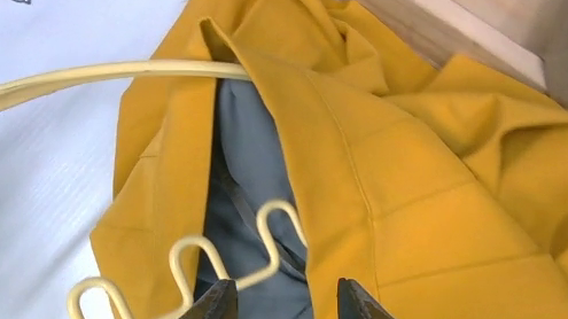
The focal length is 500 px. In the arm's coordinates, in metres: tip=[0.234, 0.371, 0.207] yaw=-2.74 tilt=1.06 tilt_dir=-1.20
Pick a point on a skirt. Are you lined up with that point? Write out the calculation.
Skirt: at (484, 185)
Where the gripper would land if it went straight down: (278, 304)
Offset right in the picture ≈ 0.118 m
Offset up in the picture ≈ 0.066 m
Picture right, in the arm's axes = (cos(yaw), sin(yaw)) = (cos(-2.74), sin(-2.74)) = (-0.920, -0.391)
Picture up, in the arm's axes = (-sin(yaw), cos(yaw)) = (0.391, -0.920)
Move = offset right * picture right + offset up * picture up = 0.118 * (-0.920, -0.391) + 0.066 * (0.391, -0.920) = (-0.083, -0.107) m
New position = tip + move = (0.234, 0.371) + (-0.083, -0.107) = (0.151, 0.264) m
Length of the move = sqrt((-0.083)^2 + (-0.107)^2) = 0.135 m
Lined up (within 0.02 m)? 0.135 >= 0.02, so no
